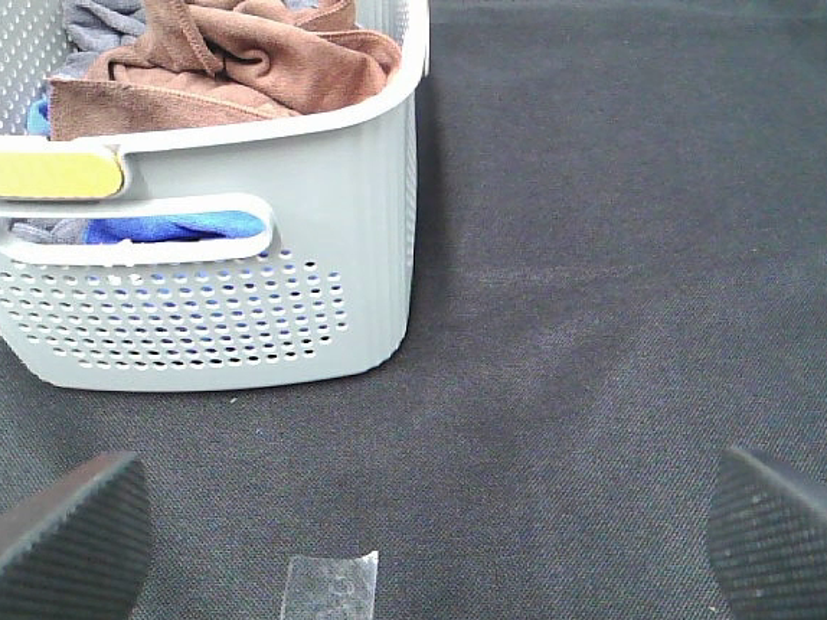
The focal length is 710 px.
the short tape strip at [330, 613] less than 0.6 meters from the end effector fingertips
yes
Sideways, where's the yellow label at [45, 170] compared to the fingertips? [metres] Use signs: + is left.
0.144
